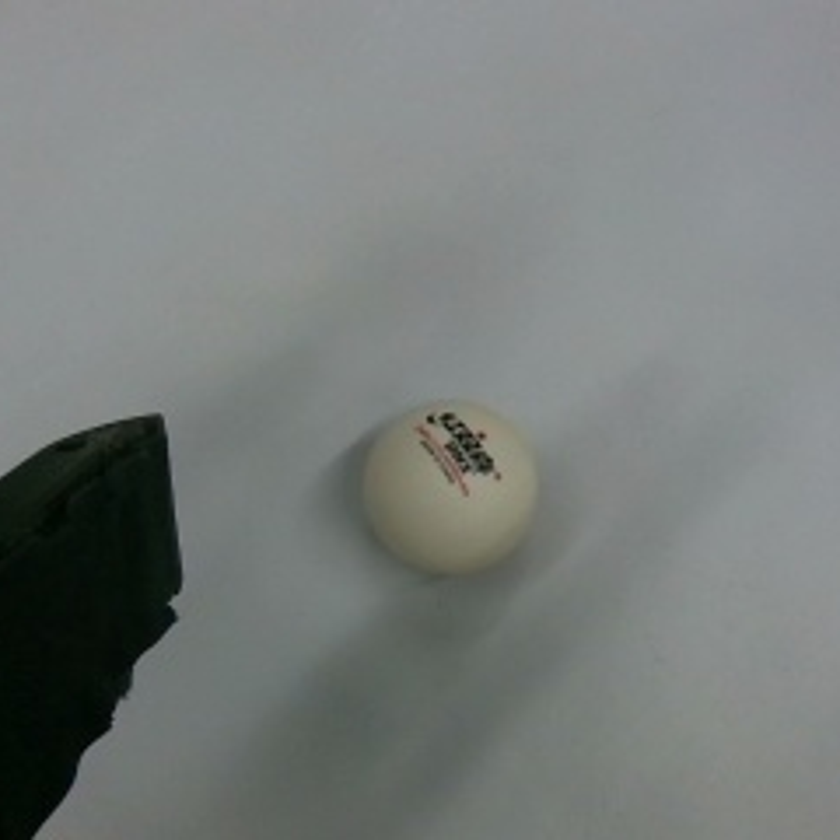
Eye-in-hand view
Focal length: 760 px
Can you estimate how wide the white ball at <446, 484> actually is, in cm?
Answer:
3.9
